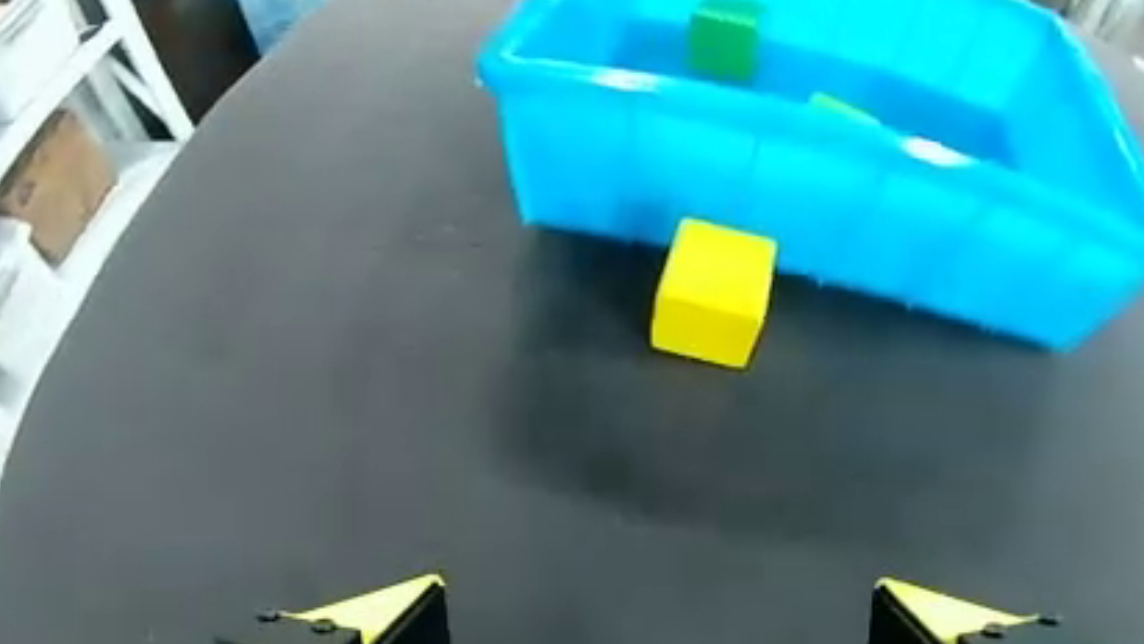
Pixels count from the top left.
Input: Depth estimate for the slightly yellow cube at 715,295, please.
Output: Roughly 16.0 cm from the viewpoint.
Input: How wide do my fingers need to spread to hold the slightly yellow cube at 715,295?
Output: 3.0 cm wide.
